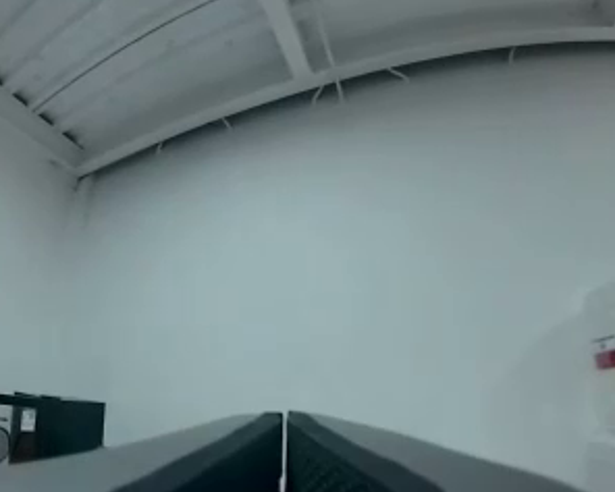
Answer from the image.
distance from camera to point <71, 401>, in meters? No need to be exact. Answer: Point <71, 401> sits about 1.18 meters away.
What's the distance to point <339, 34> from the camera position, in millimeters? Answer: 1534 millimeters.
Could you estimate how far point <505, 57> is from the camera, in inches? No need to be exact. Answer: 58 inches.
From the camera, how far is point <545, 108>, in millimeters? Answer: Its depth is about 1290 millimeters.
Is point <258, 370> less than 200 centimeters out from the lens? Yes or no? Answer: yes
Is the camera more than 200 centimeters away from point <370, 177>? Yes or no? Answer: no
